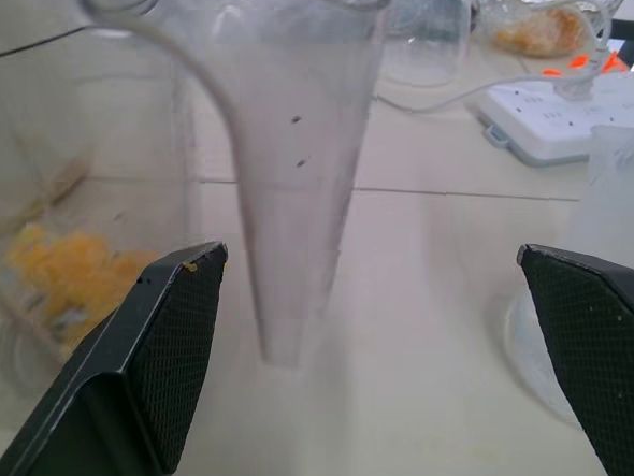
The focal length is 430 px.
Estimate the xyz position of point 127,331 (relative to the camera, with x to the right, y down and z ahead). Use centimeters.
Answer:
(-2.8, 1.4, 6.1)

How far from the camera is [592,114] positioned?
0.375 meters

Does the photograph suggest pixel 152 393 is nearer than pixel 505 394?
Yes

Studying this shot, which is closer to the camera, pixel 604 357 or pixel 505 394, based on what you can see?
pixel 604 357

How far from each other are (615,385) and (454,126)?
1.127 ft

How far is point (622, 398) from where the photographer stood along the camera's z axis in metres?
0.068

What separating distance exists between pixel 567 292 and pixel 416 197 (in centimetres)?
22.6

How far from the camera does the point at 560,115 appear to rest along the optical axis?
0.366m

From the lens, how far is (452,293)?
0.805ft

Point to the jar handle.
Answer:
[297,189]

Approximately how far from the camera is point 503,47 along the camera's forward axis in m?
0.509

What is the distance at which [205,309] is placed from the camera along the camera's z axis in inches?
3.40

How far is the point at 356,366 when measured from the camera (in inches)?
7.95

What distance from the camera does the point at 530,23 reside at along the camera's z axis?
0.506 metres

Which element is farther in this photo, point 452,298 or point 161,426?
point 452,298

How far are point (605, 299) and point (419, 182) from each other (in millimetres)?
254

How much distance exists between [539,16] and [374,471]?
1.799ft

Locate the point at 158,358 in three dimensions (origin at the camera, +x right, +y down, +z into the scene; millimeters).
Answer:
(-24, 19, 64)
